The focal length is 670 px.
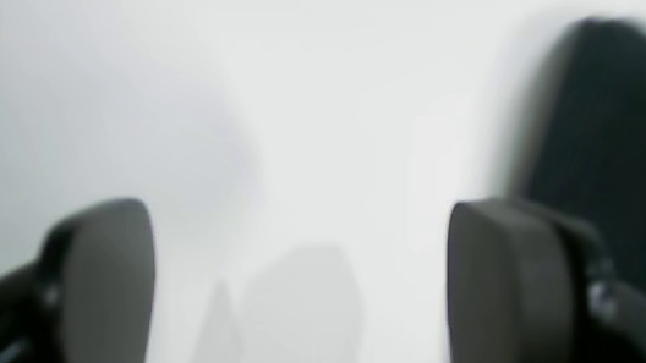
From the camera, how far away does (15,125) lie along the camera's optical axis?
0.606ft

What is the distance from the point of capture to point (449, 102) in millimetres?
186

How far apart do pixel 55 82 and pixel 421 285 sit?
0.115 metres

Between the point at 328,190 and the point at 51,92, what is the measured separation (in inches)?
3.20

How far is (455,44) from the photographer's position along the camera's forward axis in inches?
7.45

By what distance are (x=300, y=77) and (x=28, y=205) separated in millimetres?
82

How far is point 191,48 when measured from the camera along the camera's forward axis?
18.9 centimetres

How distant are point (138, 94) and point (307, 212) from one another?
0.187 ft

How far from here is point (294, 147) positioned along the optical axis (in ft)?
0.604

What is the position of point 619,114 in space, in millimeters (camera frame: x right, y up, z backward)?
(81, 18, -185)

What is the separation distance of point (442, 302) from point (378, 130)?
50 mm

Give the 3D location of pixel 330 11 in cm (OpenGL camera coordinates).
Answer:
(0.2, 4.7, -19.1)

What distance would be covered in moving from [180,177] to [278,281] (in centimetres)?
3.9

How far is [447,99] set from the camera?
186 mm

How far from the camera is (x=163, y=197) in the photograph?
182mm

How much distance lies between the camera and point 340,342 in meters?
0.175

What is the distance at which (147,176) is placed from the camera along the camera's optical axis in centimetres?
18.2

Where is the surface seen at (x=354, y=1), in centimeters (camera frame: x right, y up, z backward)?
(0.9, 4.9, -19.2)
